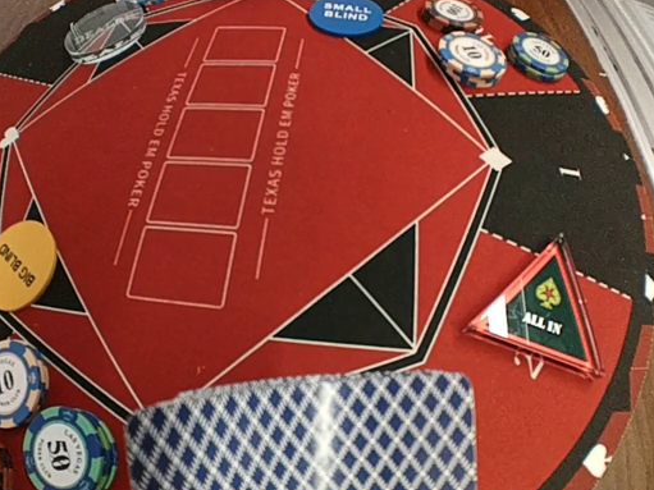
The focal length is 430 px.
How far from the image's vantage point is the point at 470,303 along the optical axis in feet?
0.58

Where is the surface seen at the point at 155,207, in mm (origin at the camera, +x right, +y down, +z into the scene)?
(-81, -18, 194)

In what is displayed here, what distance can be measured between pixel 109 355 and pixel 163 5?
24.8 cm

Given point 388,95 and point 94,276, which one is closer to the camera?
point 94,276

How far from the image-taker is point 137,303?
0.17 meters

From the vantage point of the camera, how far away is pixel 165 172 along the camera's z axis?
20.3 cm

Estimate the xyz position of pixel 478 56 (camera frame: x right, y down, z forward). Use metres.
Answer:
(0.087, -0.111, 0.225)

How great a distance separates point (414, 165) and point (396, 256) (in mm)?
50

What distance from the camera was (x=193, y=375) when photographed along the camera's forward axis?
0.529ft

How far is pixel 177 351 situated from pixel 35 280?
0.273ft

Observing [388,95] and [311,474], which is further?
[388,95]

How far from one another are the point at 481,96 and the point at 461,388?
0.21 metres

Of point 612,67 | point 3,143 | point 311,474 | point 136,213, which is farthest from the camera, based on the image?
point 612,67

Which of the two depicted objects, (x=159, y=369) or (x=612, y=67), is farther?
(x=612, y=67)

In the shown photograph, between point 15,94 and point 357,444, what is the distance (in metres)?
0.31

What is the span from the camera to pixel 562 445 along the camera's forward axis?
0.15 metres

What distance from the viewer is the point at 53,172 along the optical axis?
205 mm

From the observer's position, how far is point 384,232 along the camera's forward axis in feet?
0.62

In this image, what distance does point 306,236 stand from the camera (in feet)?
0.62

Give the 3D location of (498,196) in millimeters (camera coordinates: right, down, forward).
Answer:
(84, -25, 199)

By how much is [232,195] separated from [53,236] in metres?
0.10

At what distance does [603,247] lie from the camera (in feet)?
0.62

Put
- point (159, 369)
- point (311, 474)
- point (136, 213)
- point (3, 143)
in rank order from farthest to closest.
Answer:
point (3, 143) → point (136, 213) → point (159, 369) → point (311, 474)
